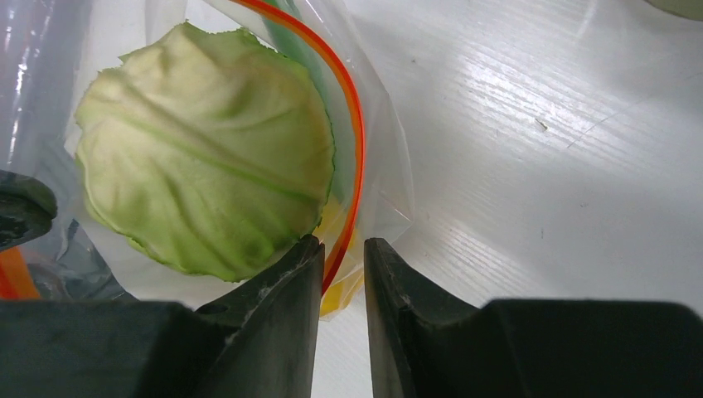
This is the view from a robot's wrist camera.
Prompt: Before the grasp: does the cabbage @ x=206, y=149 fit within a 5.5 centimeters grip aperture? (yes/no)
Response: no

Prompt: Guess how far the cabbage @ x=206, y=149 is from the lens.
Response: I'd estimate 11.3 centimeters.

